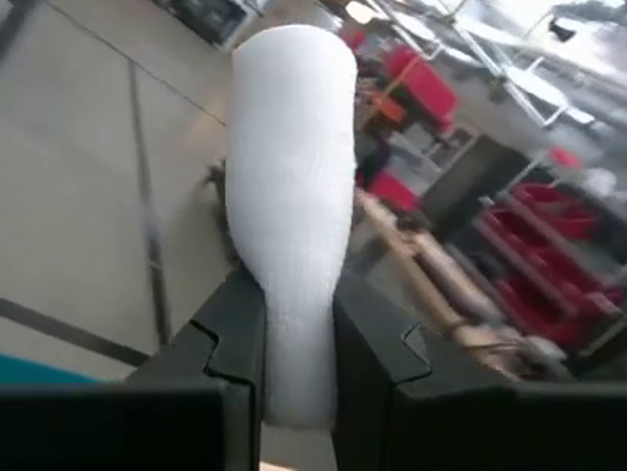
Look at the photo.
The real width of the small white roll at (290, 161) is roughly 23 millimetres.
